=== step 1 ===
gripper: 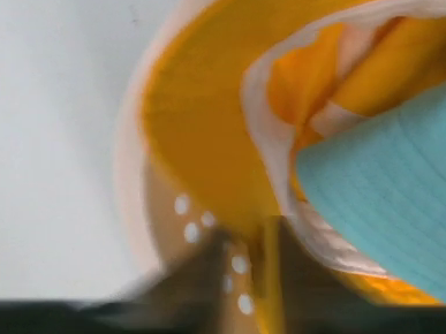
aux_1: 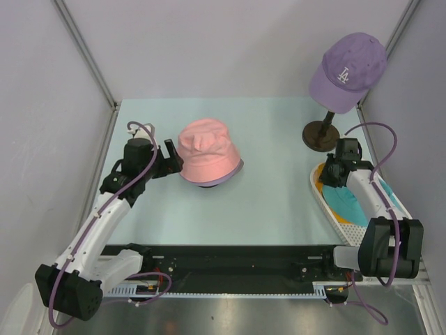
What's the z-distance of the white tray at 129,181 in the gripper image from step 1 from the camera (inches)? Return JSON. {"value_in": 10.3}
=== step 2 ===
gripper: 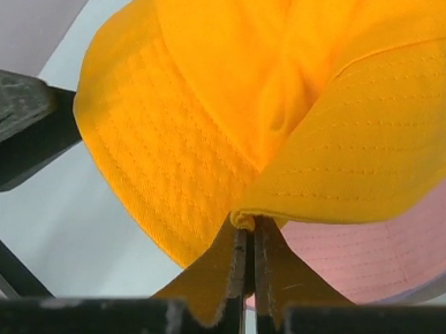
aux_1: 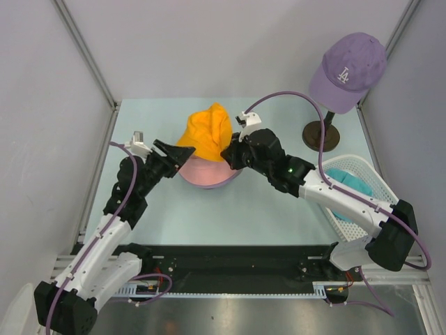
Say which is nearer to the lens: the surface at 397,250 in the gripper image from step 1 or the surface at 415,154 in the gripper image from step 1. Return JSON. {"value": "surface at 415,154 in the gripper image from step 1"}
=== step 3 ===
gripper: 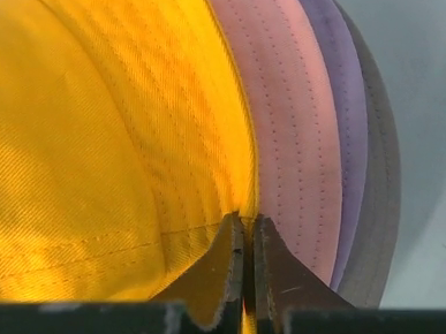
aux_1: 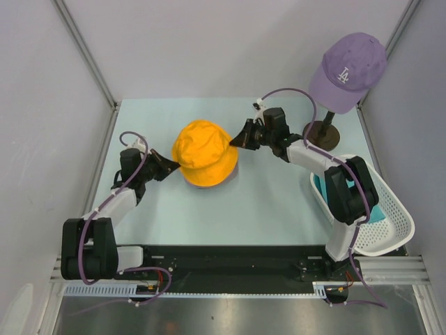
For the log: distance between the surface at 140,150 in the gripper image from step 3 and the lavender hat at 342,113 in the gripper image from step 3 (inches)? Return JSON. {"value_in": 2.7}
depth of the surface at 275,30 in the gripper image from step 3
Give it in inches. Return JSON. {"value_in": 6.0}
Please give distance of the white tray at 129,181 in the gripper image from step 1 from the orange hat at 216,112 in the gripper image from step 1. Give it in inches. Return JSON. {"value_in": 4.5}
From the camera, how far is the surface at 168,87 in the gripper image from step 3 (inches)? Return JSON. {"value_in": 5.9}
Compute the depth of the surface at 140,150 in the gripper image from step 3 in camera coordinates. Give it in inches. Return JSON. {"value_in": 5.9}
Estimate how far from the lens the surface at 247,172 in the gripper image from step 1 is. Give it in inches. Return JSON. {"value_in": 6.7}
